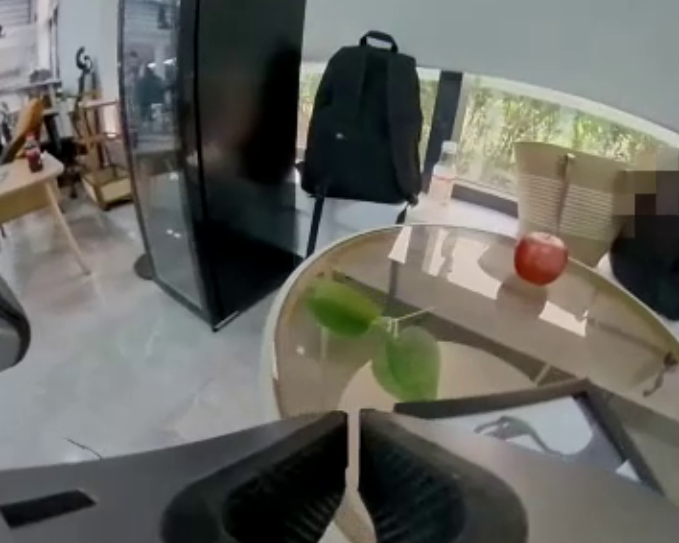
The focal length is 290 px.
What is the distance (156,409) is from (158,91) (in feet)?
2.673

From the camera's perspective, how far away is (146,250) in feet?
3.274

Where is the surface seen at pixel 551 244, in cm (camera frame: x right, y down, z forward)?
(31.8, -4.0, 37.8)

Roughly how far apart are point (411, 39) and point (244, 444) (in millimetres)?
1101

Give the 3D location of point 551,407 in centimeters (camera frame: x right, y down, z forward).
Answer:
(19.4, 12.7, 21.8)

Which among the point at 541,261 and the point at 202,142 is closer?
the point at 541,261

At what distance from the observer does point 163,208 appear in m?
0.796

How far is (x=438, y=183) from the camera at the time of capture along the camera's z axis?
32.70 inches

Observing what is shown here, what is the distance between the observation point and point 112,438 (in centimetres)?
56.4

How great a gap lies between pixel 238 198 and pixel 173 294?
47.8cm

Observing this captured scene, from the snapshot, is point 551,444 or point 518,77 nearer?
point 551,444

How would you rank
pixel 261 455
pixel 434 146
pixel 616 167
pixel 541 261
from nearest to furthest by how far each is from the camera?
pixel 261 455, pixel 541 261, pixel 616 167, pixel 434 146

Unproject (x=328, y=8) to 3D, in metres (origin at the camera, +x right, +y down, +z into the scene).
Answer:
(-0.049, -0.982, 0.870)

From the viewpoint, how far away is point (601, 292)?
43.7 centimetres

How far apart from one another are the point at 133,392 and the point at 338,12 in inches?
55.68

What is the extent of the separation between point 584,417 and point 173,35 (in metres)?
0.947

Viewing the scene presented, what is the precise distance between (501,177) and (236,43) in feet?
3.087

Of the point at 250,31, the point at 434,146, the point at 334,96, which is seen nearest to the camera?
the point at 250,31

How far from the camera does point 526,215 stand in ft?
2.291

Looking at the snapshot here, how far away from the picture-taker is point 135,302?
3.282ft

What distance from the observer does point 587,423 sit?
0.203 metres

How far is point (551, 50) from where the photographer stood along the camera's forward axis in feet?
1.909
